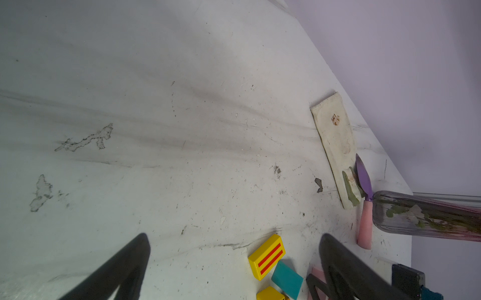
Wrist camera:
Input: If the photo were rotated 90 degrees clockwise, would the striped block @ x=269, y=253 appear below or above the thick pink handle?
Output: Above
Input: If a robot sorting these two by position mixed up its rule and ordered them right-to-left instead of left-to-right, which comes first, the striped block @ x=269, y=253 or the thick pink handle?
Output: The thick pink handle
Input: In normalised coordinates running from -1 at the left edge to +1 at the right edge, is the pink block @ x=318, y=272's horizontal coordinate positive or negative?
Output: Positive
